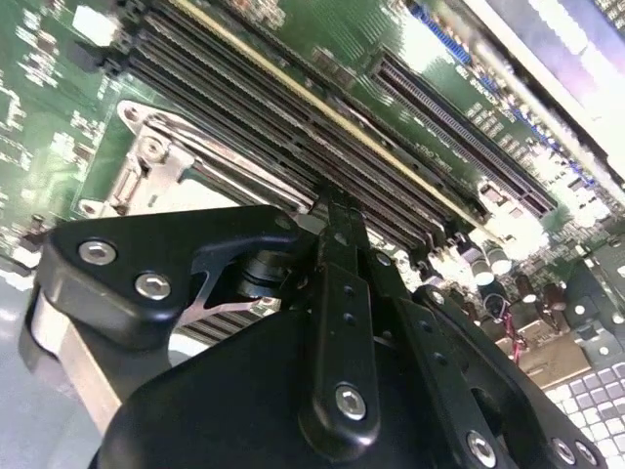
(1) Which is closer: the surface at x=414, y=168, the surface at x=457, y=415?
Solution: the surface at x=457, y=415
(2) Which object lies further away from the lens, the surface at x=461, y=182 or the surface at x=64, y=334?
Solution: the surface at x=461, y=182
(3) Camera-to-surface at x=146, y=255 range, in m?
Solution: 0.076 m
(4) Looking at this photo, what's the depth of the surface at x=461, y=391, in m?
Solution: 0.075 m
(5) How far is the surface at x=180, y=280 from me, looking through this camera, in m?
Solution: 0.074 m
